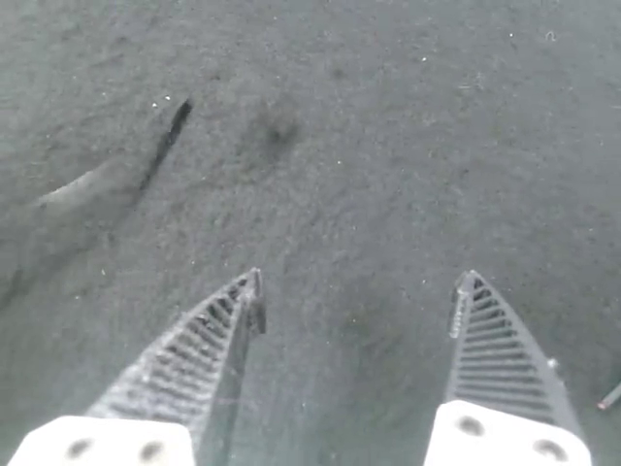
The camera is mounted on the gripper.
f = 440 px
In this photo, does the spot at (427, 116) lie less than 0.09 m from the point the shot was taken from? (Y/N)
N

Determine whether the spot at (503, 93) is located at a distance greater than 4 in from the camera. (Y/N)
Y

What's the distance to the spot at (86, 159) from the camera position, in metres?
0.190 m

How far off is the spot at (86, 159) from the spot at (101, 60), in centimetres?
5.1 cm

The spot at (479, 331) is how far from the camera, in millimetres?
103 mm

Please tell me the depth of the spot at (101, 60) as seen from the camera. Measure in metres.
0.206 m

